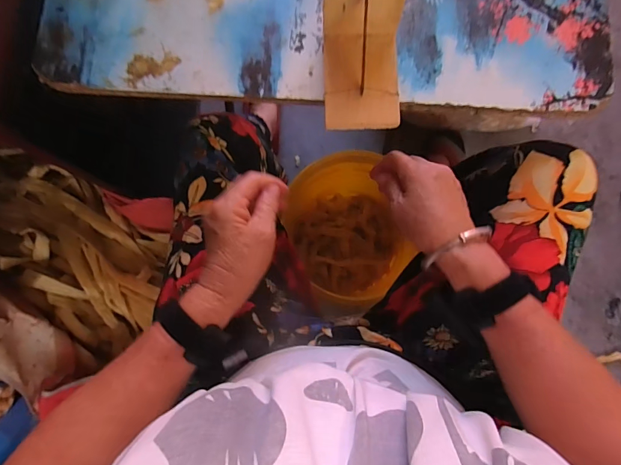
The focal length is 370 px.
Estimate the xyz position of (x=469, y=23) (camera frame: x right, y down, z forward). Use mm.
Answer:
(172, -226, 397)

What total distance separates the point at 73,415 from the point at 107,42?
359 millimetres

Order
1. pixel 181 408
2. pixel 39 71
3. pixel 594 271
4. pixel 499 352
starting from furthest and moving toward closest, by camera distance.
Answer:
pixel 594 271
pixel 39 71
pixel 499 352
pixel 181 408

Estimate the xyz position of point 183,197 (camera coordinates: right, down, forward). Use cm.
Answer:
(-14.9, -4.1, 43.8)

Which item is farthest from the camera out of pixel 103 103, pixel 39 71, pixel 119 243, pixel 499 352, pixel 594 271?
pixel 594 271

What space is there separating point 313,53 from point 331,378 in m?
0.320

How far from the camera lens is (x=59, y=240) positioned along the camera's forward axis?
65.8cm

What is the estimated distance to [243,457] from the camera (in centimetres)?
21.5

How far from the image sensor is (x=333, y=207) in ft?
2.689

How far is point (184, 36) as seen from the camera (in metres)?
0.394

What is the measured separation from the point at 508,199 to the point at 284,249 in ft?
0.892

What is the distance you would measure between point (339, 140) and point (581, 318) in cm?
68.9

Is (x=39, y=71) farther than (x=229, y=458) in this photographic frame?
Yes

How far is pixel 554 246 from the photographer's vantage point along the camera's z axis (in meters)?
0.386

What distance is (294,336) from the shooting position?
447mm

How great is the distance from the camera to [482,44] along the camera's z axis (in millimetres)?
393

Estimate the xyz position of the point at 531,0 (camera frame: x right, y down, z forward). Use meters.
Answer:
(0.243, -0.254, 0.403)

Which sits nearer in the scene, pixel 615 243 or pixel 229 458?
pixel 229 458

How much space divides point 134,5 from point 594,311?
1.022 meters

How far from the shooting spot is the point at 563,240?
384 millimetres

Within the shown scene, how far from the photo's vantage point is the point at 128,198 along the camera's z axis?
0.622 metres

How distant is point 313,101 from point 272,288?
221mm

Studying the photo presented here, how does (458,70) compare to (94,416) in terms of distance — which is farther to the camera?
(458,70)
